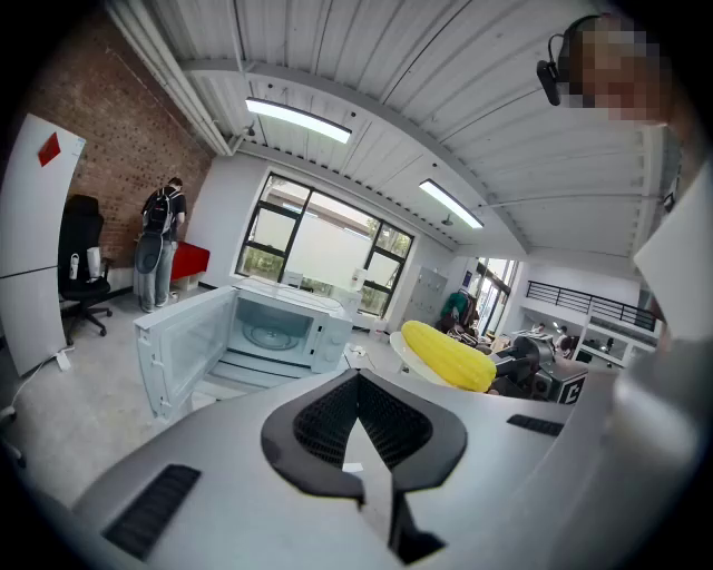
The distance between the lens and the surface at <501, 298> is 5.51 metres.
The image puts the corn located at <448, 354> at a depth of 0.19 metres.
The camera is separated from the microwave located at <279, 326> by 0.77 metres.
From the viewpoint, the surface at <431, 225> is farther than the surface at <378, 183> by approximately 0.90 metres.
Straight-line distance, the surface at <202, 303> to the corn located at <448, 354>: 0.49 metres.
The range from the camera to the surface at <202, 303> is 0.31 metres.
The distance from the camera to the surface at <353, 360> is 2.44 metres.
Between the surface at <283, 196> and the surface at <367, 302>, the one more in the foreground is the surface at <283, 196>.
